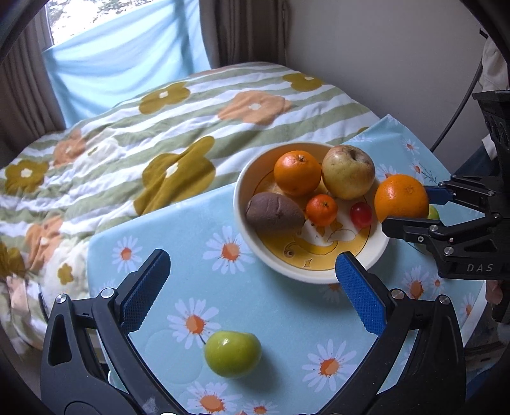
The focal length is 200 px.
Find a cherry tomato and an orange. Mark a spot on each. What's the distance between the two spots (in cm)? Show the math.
Cherry tomato: pixel (360, 212), depth ~ 21.0 cm
Orange: pixel (298, 172), depth ~ 22.1 cm
Gap across the image ~ 9.0 cm
Depth gap = 22.1 - 21.0 = 1.1 cm
Straight-line distance = sqrt(gap across the image**2 + depth gap**2) = sqrt(9.0**2 + 1.1**2) = 9.1 cm
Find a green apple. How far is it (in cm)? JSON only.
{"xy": [232, 353], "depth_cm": 11.7}
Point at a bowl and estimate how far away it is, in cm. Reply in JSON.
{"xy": [305, 255], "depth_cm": 20.8}
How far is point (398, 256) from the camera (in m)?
0.202
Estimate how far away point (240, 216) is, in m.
0.206
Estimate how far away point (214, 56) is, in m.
1.063
